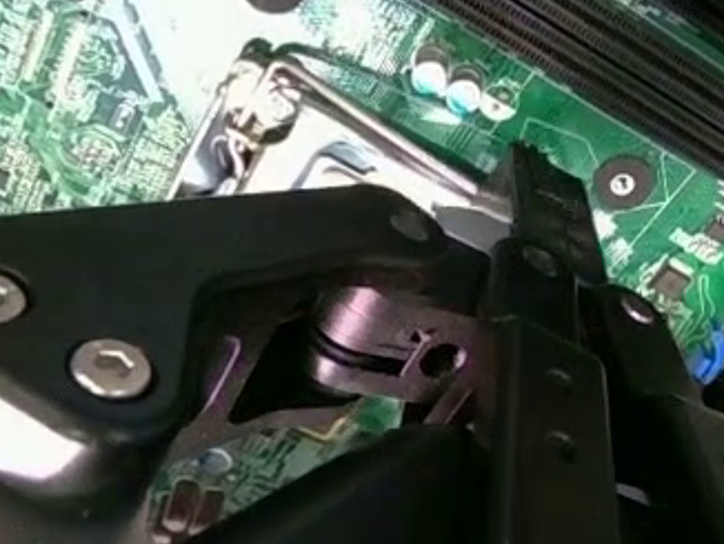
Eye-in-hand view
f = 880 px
[INFO] farthest of the spot at pixel (143, 143) and the spot at pixel (187, 485): the spot at pixel (187, 485)
[INFO] estimated depth of the spot at pixel (576, 520): 3.0 inches
[INFO] camera depth of the spot at pixel (507, 305): 4.3 inches
[INFO] farther target (the spot at pixel (427, 469), the spot at pixel (245, 52)): the spot at pixel (245, 52)
[INFO] distance from camera to the spot at pixel (480, 294): 4.7 inches
[INFO] 3D dist the spot at pixel (143, 143) to the spot at pixel (480, 294): 3.3 inches
